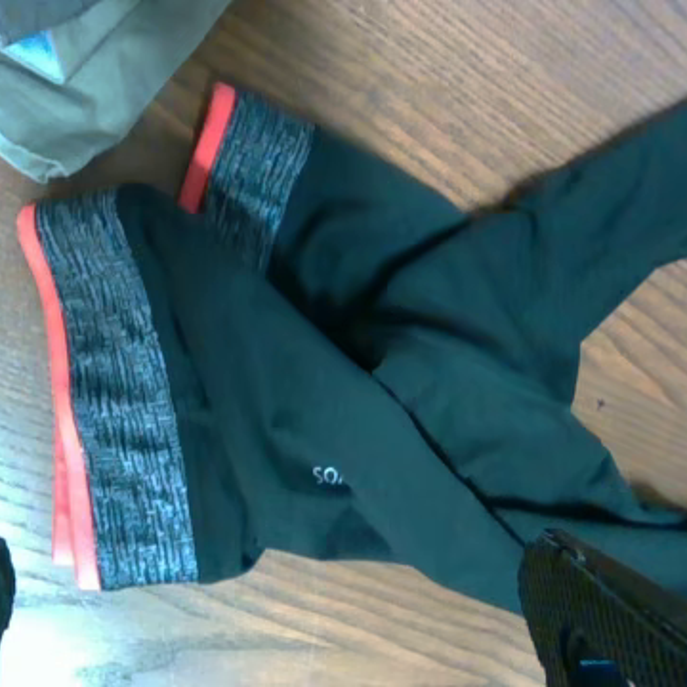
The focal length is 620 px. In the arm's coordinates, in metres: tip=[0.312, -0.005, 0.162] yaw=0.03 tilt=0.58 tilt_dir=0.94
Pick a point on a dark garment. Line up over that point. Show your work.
Dark garment: pixel (344, 403)
Going straight down, the gripper lands at: (125, 433)
Offset right in the picture ≈ 0.077 m
Offset up in the picture ≈ 0.011 m
Picture right, in the arm's axes = (cos(yaw), sin(yaw)) = (cos(0.03), sin(0.03)) = (1.000, 0.030)
Picture up, in the arm's axes = (-sin(yaw), cos(yaw)) = (-0.030, 1.000)
Move = offset right × picture right + offset up × picture up = 0.077 × (1.000, 0.030) + 0.011 × (-0.030, 1.000) = (0.077, 0.013) m
Target = tip + move = (0.312, -0.005) + (0.077, 0.013) = (0.389, 0.008) m
Distance to move = √(0.077² + 0.013²) = 0.078 m
Lined up before the move (within 0.02 m)? 0.078 ≥ 0.02, so no
